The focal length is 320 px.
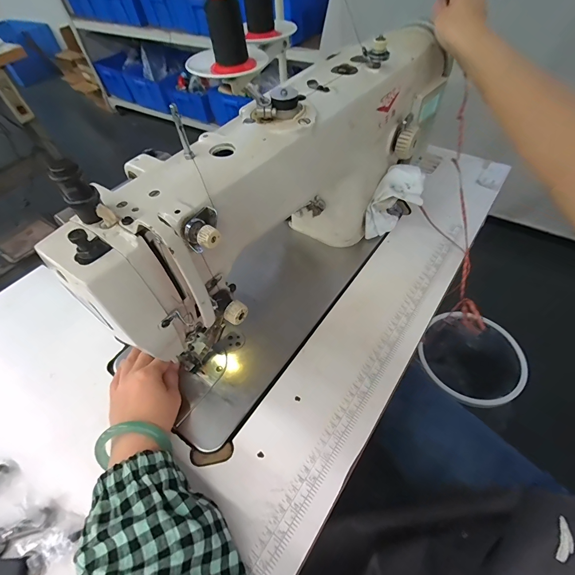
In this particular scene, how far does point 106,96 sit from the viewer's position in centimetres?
203.1

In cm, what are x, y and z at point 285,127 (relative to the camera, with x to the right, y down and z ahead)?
(-0.2, -13.9, 27.7)

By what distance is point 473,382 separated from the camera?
3.501ft

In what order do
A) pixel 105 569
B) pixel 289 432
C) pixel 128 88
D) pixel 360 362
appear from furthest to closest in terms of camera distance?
pixel 128 88
pixel 360 362
pixel 289 432
pixel 105 569

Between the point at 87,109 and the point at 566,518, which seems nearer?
the point at 566,518

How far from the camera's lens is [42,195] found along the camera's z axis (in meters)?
1.61

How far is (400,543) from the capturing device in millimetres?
422

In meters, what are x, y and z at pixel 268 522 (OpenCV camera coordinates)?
(-0.017, 0.213, 0.289)

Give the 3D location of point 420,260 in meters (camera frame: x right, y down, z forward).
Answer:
(0.193, -0.039, 0.460)

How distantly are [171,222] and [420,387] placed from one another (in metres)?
0.51

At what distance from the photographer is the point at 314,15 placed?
46.91 inches

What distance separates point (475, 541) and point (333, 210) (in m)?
0.42

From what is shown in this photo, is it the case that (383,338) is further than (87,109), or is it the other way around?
(87,109)

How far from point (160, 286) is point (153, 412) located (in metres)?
0.15

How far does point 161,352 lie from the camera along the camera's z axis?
26.2cm

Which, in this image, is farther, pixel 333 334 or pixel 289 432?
pixel 333 334

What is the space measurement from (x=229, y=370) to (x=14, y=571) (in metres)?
0.24

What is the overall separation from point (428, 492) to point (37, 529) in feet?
1.56

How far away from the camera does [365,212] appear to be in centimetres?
46.6

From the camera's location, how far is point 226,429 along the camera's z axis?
0.34 meters

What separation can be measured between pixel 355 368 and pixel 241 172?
25.3 cm

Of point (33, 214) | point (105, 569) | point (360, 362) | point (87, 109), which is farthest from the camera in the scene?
point (87, 109)

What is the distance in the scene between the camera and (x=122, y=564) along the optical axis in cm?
22.9
